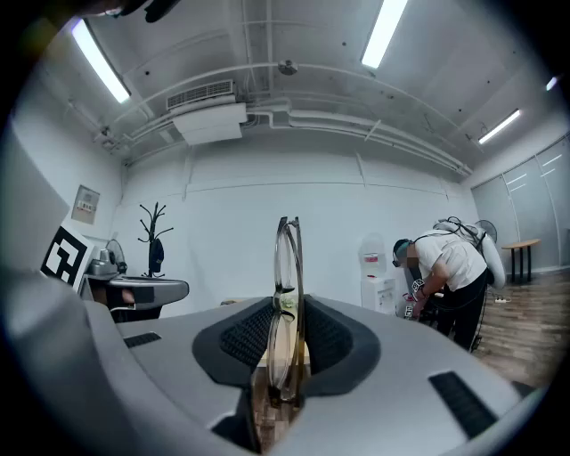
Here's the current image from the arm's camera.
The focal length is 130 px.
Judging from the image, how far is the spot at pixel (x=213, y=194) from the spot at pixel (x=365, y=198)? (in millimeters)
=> 2407 mm
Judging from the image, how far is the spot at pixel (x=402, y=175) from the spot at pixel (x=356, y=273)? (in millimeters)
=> 2205 mm
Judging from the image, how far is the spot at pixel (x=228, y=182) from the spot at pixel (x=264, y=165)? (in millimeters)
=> 635 mm
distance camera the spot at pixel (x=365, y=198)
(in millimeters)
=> 1961 mm
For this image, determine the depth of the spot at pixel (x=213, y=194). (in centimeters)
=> 193 cm
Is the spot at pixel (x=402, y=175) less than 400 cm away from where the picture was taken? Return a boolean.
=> True
